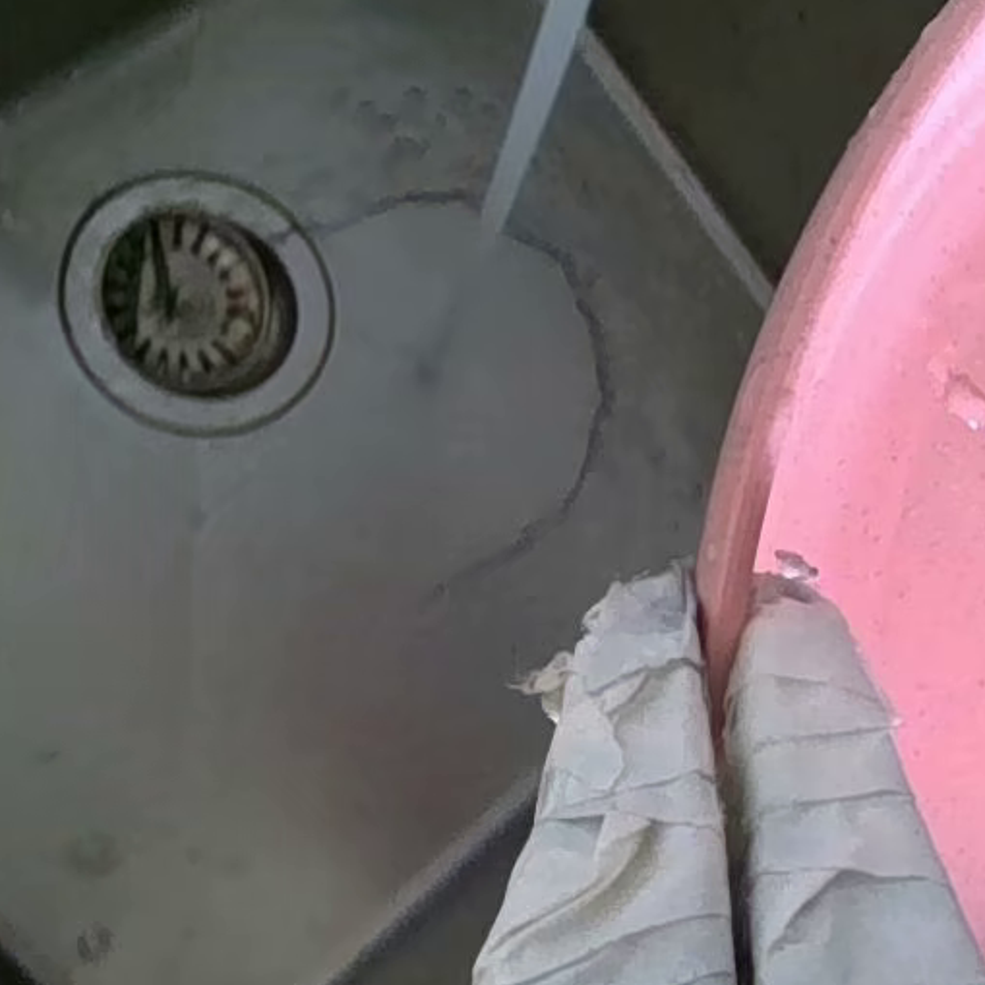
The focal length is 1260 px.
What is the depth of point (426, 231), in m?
0.601
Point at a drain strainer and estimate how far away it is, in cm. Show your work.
Pixel: (198, 293)
Endpoints: (62, 277), (330, 331)
Size in pixels = sqrt((330 - 62)**2 + (331 - 277)**2) = 273 px
Real size ~ 11.8 cm
Depth = focal length * real size / size in pixels = 1260 * 11.8 / 273 = 54.5 cm
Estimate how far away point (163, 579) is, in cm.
55.2
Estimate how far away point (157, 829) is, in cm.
54.4
